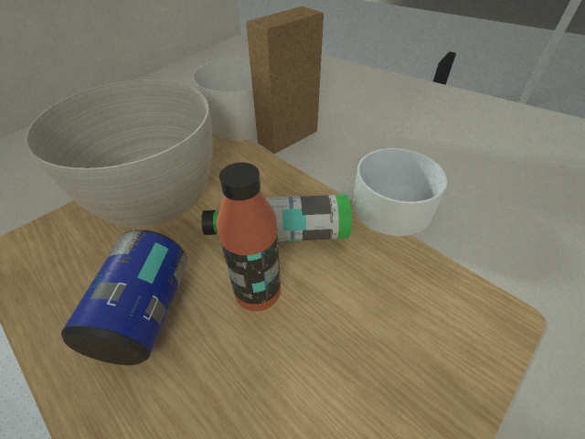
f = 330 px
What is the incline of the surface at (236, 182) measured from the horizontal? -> 1°
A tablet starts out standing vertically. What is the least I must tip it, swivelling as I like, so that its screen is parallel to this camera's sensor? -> 47°
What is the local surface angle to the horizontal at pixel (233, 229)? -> 69°
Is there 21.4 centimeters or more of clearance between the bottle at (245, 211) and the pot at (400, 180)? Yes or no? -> no
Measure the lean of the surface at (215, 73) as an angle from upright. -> 1°
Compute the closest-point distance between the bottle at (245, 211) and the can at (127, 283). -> 5.0 centimeters
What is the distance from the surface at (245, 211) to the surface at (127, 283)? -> 13.0 centimeters
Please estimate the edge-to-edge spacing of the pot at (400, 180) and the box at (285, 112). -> 15.0 centimeters
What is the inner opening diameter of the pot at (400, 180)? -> 10.4 centimeters
